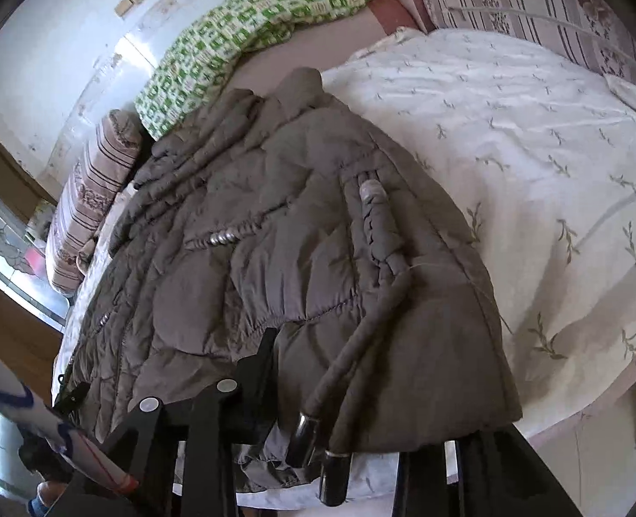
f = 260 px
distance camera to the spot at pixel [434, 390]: 6.1 centimeters
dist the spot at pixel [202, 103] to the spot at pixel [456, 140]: 62.9 centimeters
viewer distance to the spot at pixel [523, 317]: 8.8 centimeters
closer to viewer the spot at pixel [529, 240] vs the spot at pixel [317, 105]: The spot at pixel [529, 240]
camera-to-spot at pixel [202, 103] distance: 54.7 centimeters
